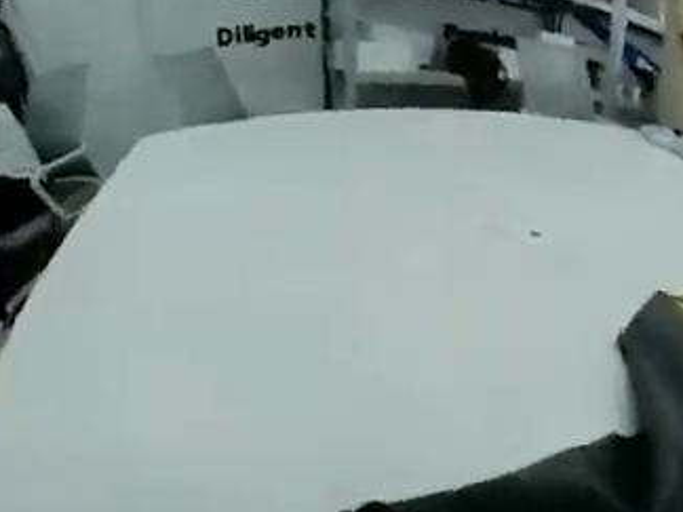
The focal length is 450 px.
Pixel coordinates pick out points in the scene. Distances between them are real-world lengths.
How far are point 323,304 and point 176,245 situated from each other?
175mm

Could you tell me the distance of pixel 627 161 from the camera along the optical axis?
711mm

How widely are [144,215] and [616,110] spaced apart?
261.0 centimetres

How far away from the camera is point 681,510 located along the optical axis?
14.4cm

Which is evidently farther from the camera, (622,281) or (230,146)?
(230,146)

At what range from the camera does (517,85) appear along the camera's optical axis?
1892 mm

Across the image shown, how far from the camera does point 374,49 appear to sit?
1.849 metres

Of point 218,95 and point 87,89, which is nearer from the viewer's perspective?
point 87,89

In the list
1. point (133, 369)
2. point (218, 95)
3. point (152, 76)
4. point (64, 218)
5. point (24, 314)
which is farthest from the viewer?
point (218, 95)

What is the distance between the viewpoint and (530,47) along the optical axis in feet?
5.714

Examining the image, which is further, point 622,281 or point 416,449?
point 622,281

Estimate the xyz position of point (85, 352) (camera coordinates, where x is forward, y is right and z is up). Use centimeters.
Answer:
(27.4, -18.1, -6.1)

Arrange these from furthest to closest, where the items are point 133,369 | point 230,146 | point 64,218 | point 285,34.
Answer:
point 285,34 > point 64,218 > point 230,146 > point 133,369

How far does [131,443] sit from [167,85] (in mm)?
1635

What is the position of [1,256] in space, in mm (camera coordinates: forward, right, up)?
(1302, -1238, 69)

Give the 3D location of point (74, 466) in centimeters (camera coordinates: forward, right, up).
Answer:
(19.2, -14.7, -10.8)

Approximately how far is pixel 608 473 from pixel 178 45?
2.525m

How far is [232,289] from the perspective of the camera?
0.333 metres

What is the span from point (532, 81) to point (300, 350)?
1.951 metres

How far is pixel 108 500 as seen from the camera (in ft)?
0.577

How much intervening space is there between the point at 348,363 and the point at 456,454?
86 mm

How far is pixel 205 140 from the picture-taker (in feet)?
2.465

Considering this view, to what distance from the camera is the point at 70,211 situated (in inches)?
55.48
